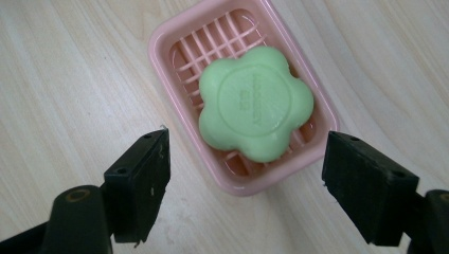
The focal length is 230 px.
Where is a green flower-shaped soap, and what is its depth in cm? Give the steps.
Location: (255, 104)
Edges: (256, 47), (256, 162)
Size in the image = 162 - 47 = 115 px
Actual size ≈ 6.4 cm
Distance = focal length * actual size / size in the image = 230 * 6.4 / 115 = 12.8 cm
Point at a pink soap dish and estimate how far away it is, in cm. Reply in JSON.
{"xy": [175, 36], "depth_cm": 14.7}
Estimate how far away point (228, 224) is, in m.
0.169
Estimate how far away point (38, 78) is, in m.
0.181
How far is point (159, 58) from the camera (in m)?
0.142
